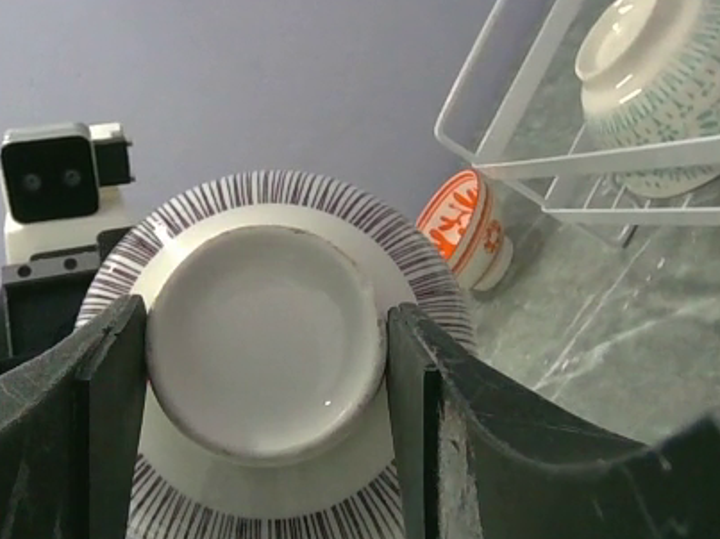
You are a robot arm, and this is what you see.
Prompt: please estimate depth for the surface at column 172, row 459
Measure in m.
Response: ~0.153 m

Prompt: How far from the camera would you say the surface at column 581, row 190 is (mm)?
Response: ~517 mm

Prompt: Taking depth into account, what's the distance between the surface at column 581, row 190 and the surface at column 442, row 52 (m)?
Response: ~0.362 m

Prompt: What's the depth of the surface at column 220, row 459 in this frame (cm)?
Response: ~15.0 cm

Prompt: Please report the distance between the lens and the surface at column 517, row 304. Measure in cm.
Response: ~53.0 cm

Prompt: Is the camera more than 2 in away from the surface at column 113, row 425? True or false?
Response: True

